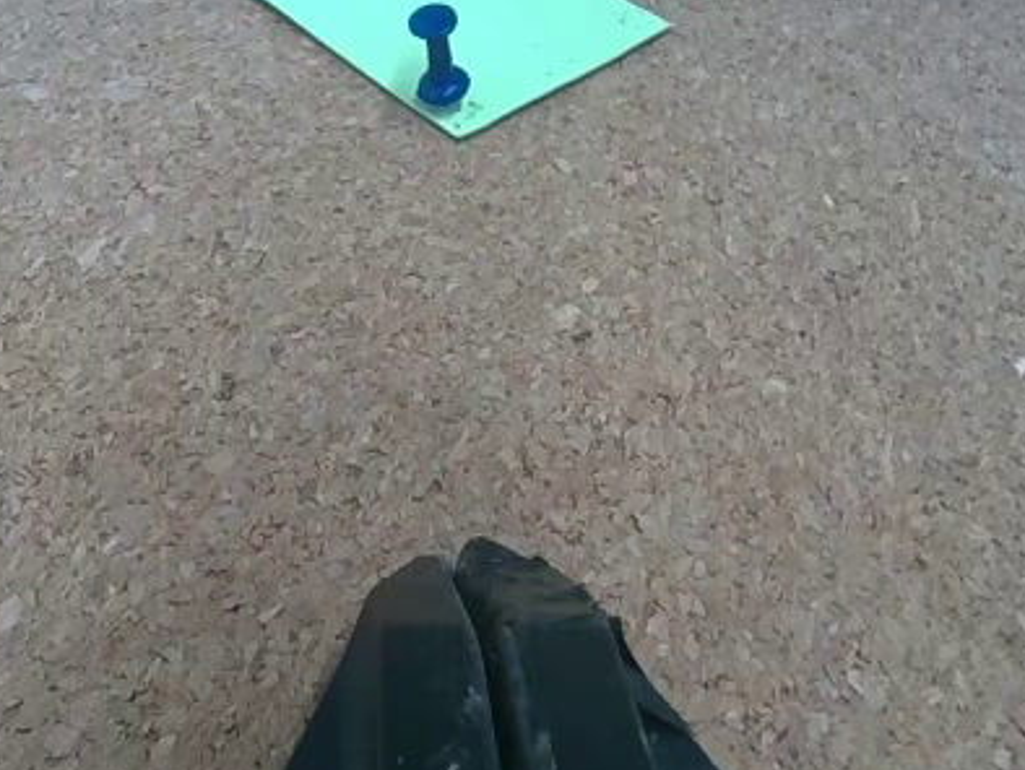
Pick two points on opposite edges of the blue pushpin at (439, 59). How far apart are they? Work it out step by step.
Real size: about 1.4 cm
Endpoints: (434, 3), (445, 107)
Apparent size = sqrt((445 - 434)^2 + (107 - 3)^2) = 105 px
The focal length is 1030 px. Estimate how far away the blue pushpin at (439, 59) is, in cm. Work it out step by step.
Distance = focal length * real size / apparent size = 1030 * 1.4 / 105 = 13.7 cm
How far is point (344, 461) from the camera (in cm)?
11.6
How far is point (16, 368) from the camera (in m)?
0.12
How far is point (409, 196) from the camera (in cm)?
14.2
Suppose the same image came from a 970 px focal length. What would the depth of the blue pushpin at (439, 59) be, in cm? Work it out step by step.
Distance = focal length * real size / apparent size = 970 * 1.4 / 105 = 12.9 cm
